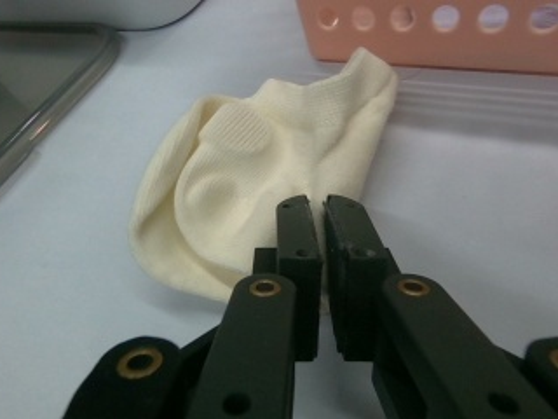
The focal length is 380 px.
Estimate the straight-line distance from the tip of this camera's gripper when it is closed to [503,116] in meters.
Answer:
0.077

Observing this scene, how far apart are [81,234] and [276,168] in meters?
0.091

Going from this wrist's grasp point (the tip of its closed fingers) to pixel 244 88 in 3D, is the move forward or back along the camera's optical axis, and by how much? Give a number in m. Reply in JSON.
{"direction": "forward", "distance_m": 0.064}

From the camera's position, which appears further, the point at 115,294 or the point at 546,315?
the point at 115,294

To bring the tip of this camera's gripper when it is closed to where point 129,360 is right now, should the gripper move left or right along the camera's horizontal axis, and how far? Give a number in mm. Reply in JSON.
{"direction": "left", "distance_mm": 33}

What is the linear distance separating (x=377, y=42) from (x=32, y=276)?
0.162 metres

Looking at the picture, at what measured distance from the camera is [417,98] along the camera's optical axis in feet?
0.468

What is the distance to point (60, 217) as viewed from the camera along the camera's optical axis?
160mm

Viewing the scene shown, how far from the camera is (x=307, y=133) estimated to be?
10.9cm

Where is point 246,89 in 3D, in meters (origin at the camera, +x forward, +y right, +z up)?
(0.175, -0.015, 0.055)

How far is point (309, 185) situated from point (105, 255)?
8.5cm

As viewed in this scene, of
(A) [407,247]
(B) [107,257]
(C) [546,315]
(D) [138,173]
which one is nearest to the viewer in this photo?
(C) [546,315]

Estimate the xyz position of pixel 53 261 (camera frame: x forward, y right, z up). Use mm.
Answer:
(147, -87, -20)

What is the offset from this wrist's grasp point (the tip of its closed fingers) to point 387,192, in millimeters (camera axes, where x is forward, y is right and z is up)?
(10, 24, 12)

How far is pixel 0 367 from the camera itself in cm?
12.6

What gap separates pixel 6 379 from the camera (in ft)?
0.402

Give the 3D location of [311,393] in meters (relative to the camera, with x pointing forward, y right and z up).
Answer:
(0.096, 0.008, -0.047)

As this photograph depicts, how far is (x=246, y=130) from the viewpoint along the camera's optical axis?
0.355ft

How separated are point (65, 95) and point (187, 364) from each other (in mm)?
201

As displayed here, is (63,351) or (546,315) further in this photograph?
(63,351)

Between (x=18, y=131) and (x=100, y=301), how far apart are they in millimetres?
126

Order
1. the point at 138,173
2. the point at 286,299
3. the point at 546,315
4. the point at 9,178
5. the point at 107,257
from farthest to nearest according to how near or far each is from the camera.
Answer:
the point at 9,178 → the point at 138,173 → the point at 107,257 → the point at 546,315 → the point at 286,299

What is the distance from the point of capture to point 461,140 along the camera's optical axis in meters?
0.126

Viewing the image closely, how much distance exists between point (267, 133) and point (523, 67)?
9.7cm

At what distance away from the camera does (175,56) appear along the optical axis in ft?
0.695

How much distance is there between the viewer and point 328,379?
0.097m

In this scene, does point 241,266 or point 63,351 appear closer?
point 241,266
